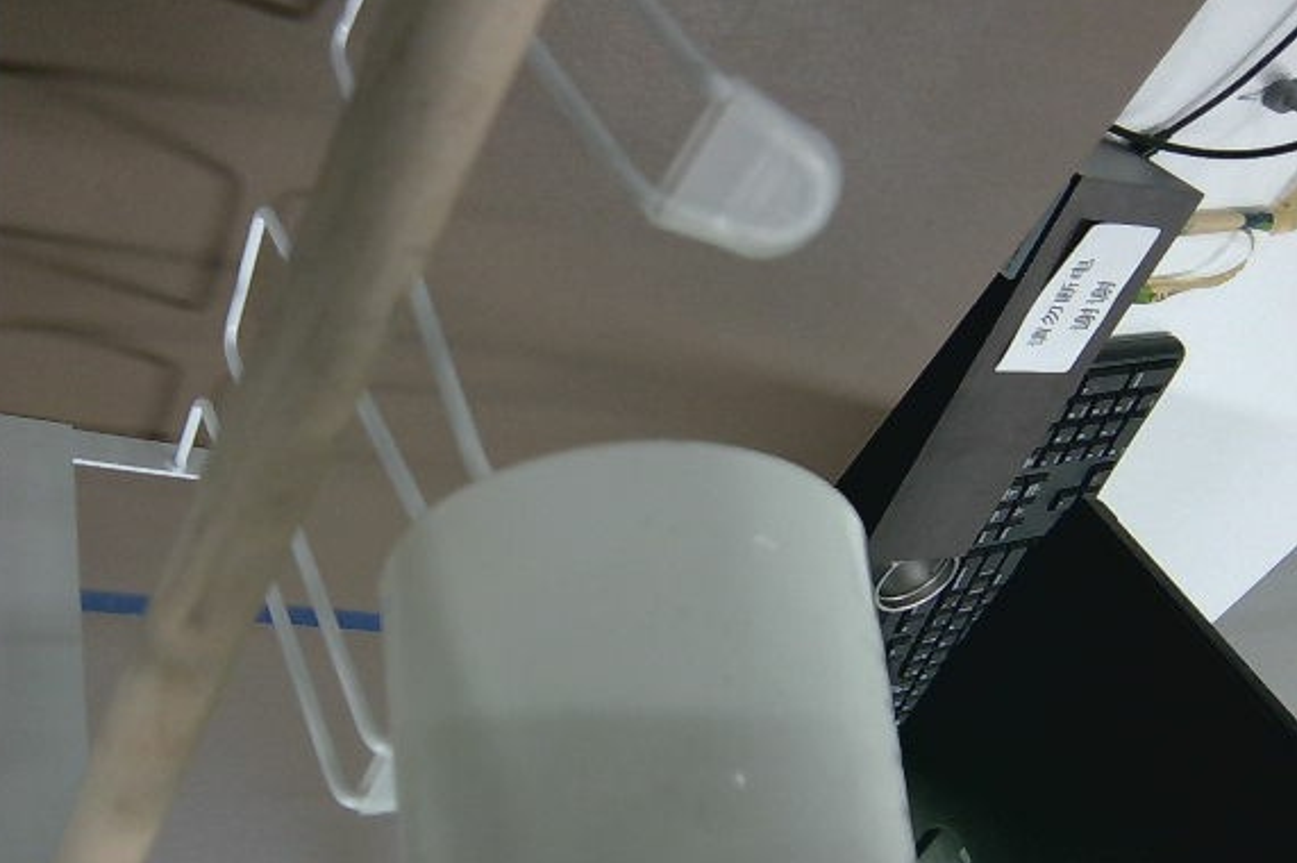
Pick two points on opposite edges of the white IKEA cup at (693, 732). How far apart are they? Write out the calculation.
True size ≈ 6.0 cm
Edges: (394, 756), (892, 717)
Apparent size = √((892 - 394)² + (756 - 717)²) = 500 px
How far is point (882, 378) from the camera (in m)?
0.418
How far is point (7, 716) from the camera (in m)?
0.225
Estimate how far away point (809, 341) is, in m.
0.390
